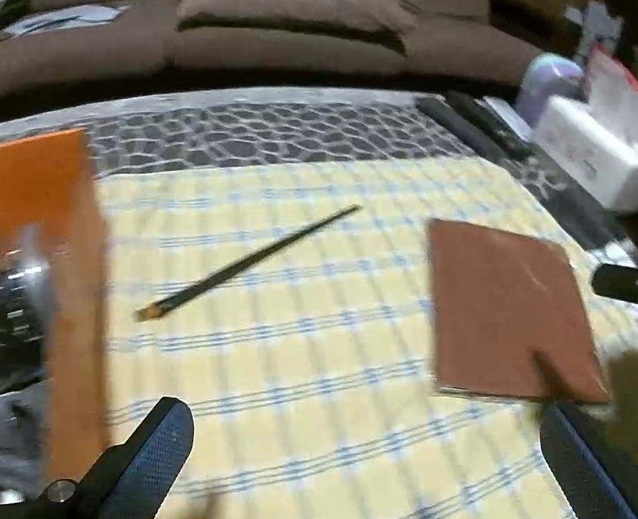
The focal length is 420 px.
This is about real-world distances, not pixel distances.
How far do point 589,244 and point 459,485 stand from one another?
1.056ft

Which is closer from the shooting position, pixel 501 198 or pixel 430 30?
pixel 501 198

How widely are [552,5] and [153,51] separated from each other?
1801mm

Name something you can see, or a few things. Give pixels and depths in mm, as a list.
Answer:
- brown sofa [279, 51]: 881 mm

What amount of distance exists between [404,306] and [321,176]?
162 mm

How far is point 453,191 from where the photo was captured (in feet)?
1.343

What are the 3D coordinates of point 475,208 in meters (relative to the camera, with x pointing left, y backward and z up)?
(-0.153, -0.391, 0.051)

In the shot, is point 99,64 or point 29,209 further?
point 99,64

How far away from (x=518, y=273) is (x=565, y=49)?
140.0cm

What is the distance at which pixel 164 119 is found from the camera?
454 mm

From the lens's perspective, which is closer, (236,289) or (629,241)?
(236,289)

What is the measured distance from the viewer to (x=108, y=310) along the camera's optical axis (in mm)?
249

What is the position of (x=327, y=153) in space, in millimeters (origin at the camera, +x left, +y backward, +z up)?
(-8, -434, 112)

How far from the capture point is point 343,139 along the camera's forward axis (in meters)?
0.463

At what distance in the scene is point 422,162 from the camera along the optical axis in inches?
17.55

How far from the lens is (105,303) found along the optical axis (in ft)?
0.819

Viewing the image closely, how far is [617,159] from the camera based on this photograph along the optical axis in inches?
15.21

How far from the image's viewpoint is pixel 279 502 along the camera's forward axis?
0.602 ft
